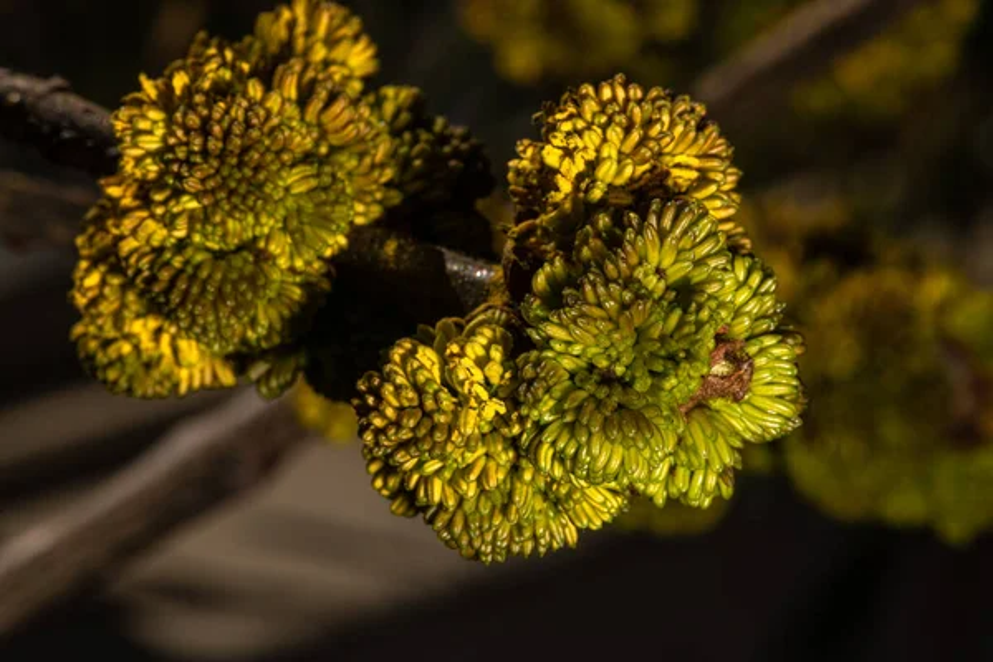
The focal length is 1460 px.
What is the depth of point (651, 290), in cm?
7.9
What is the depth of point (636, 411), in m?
0.078
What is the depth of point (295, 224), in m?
0.088
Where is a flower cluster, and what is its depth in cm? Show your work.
Location: (591, 341)
Endpoints: (455, 546), (724, 139)
Size in pixels = sqrt((724 - 455)**2 + (546 - 139)**2) = 488 px
True size ~ 2.7 cm
Depth = focal length * true size / size in pixels = 1460 * 2.7 / 488 = 8.1 cm
